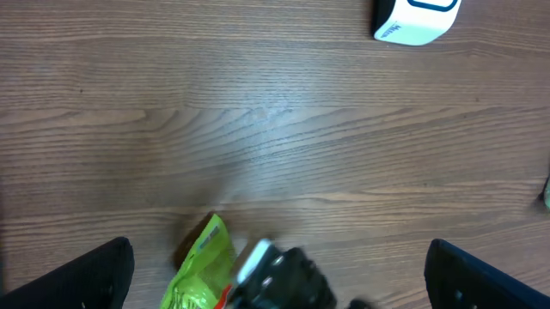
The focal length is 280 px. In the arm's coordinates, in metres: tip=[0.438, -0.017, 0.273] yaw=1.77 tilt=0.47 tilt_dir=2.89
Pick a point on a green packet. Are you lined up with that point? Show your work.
Green packet: at (201, 280)
Where the gripper would land: (229, 172)
Offset right in the image ≈ -0.034 m
Offset up in the image ≈ -0.113 m
Image right, in the arm's axes = (cos(yaw), sin(yaw)) = (cos(1.77), sin(1.77)) = (-0.198, 0.980)
Image up, in the arm's axes = (-sin(yaw), cos(yaw)) = (-0.980, -0.198)
Move = offset right × image right + offset up × image up = -0.034 × (-0.198, 0.980) + (-0.113) × (-0.980, -0.198) = (0.117, -0.011) m
Target = tip + move = (0.438, -0.017) + (0.117, -0.011) = (0.555, -0.028) m
Length of the move = √(0.117² + (-0.011)²) = 0.118 m
Lined up (within 0.02 m)? 0.118 ≥ 0.02, so no
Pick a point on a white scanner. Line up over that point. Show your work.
White scanner: at (413, 21)
Where the gripper would land: (229, 172)
Offset right in the image ≈ 0.222 m
Offset up in the image ≈ 0.193 m
Image right, in the arm's axes = (cos(yaw), sin(yaw)) = (cos(1.77), sin(1.77)) = (-0.198, 0.980)
Image up, in the arm's axes = (-sin(yaw), cos(yaw)) = (-0.980, -0.198)
Move = offset right × image right + offset up × image up = 0.222 × (-0.198, 0.980) + 0.193 × (-0.980, -0.198) = (-0.233, 0.179) m
Target = tip + move = (0.438, -0.017) + (-0.233, 0.179) = (0.205, 0.162) m
Length of the move = √((-0.233)² + 0.179²) = 0.294 m
Lined up already (within 0.02 m)? 0.294 ≥ 0.02, so no
